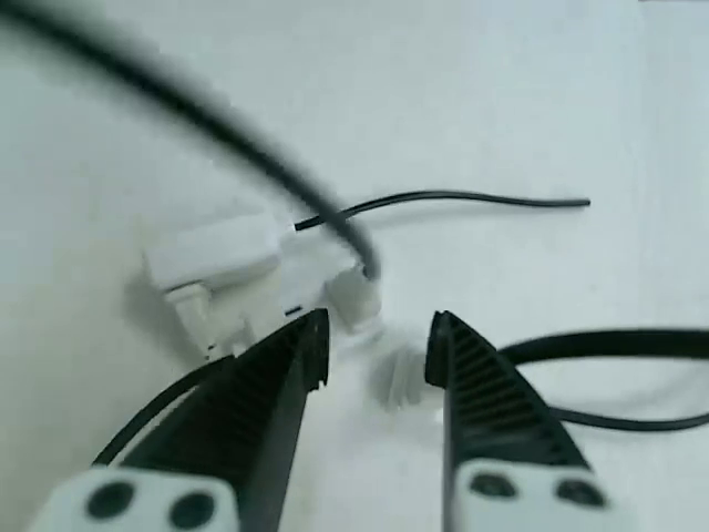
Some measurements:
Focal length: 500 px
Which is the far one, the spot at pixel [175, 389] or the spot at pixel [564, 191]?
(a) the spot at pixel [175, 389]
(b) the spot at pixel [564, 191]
(b)
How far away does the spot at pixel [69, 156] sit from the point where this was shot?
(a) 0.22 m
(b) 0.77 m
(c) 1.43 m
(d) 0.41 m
(a)
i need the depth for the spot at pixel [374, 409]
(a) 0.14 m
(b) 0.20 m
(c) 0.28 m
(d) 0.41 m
(b)
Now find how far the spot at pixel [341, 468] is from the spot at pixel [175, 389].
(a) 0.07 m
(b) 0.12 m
(a)
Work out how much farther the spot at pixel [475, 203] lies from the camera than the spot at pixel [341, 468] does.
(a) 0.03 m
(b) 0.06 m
(a)
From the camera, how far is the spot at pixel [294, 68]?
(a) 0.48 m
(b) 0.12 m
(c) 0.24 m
(c)
